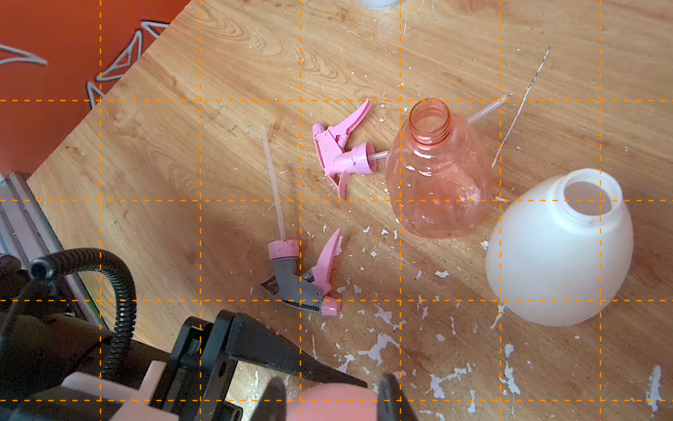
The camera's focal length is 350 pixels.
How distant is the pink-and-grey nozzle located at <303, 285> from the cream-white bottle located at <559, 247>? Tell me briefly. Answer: 21.5 cm or so.
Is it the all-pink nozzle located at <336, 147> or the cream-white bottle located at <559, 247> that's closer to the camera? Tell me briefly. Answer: the cream-white bottle
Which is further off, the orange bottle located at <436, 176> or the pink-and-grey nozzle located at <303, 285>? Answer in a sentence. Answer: The pink-and-grey nozzle is the farther one.
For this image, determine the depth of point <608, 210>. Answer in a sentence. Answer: That's 16.9 cm.
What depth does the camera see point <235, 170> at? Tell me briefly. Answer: 43.0 cm from the camera.
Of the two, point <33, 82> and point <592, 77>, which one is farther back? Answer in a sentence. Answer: Point <33, 82> lies farther out.
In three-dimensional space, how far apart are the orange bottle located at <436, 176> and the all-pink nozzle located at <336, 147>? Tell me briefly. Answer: 15.6 cm
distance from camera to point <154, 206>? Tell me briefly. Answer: 44.9 cm or so.
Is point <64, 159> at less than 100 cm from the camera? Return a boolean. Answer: True
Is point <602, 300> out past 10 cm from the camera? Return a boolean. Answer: True
